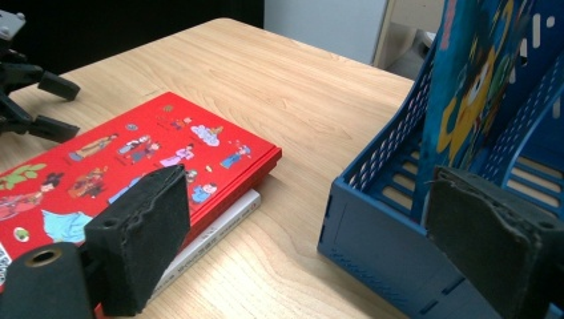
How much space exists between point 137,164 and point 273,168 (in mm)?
125

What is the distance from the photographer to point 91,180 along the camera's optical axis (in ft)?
0.812

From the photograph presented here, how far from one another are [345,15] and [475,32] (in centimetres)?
151.3

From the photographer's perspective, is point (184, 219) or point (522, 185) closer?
point (184, 219)

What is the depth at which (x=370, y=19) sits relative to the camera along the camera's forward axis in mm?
1415

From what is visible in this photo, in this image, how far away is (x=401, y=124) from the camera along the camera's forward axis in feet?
0.852

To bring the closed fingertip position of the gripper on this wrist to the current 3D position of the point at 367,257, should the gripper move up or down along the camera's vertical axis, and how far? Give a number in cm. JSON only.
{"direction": "down", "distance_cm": 6.0}

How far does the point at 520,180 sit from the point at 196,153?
33.5 cm

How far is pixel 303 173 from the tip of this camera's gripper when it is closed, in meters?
0.190

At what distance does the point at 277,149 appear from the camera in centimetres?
27.8

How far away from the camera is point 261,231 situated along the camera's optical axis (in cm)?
25.2

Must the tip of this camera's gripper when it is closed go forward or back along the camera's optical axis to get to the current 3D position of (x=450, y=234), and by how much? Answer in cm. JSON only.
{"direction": "back", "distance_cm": 2.9}

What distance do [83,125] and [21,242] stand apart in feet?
0.614

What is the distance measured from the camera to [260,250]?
0.239 m

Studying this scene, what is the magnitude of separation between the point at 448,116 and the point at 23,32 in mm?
1481

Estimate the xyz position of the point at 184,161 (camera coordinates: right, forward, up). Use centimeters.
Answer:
(-8.8, 26.3, -0.1)

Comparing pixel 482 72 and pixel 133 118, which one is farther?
pixel 133 118

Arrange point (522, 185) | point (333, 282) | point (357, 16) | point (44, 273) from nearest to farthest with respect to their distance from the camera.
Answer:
point (44, 273) < point (333, 282) < point (522, 185) < point (357, 16)

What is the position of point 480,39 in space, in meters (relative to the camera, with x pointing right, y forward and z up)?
(0.113, 0.162, 0.069)

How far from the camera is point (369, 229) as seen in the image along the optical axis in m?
0.183

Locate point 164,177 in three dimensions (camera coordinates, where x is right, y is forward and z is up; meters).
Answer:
(-0.033, 0.082, -0.005)

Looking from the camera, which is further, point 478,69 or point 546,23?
point 546,23

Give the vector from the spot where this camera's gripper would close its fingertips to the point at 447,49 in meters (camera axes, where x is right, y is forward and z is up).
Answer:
(0.069, 0.022, 0.060)

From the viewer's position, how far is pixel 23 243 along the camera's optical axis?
0.671ft

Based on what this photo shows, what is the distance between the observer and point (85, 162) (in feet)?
0.859

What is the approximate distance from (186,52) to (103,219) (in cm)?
49.5

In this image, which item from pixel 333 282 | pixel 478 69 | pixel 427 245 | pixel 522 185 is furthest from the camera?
pixel 522 185
